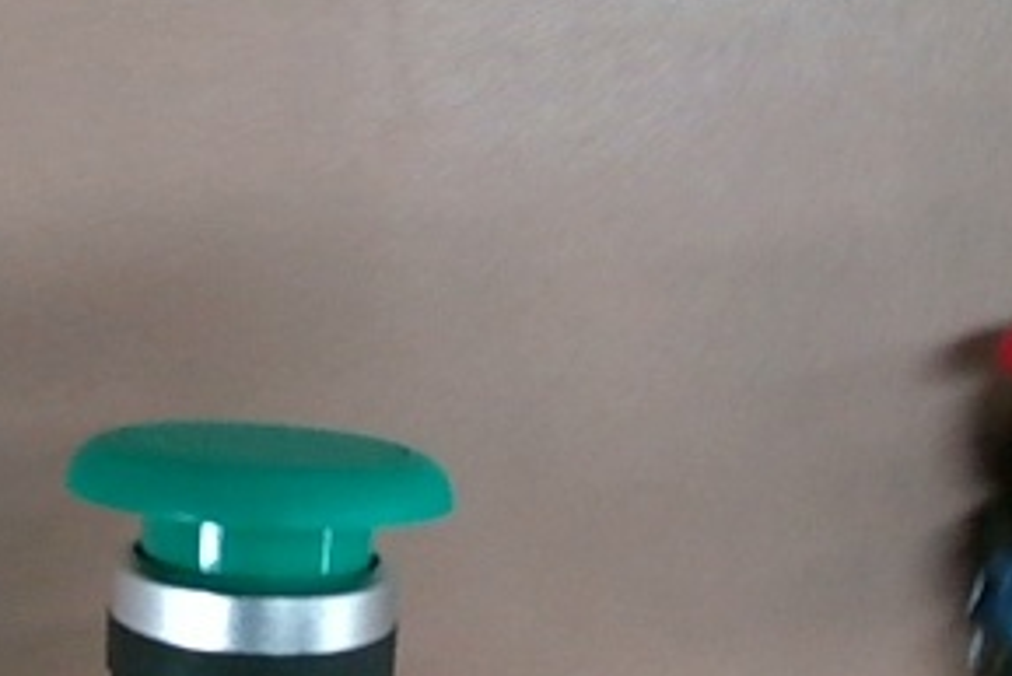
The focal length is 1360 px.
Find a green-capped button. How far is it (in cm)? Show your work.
Location: (246, 506)
Edge pixels: (77, 496), (430, 518)
Size in the image = sqrt((430 - 77)^2 + (518 - 496)^2) = 354 px
Actual size: about 3.5 cm
Depth = focal length * actual size / size in the image = 1360 * 3.5 / 354 = 13.4 cm
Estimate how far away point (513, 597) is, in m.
0.277
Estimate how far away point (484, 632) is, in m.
0.278
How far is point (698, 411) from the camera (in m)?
0.268
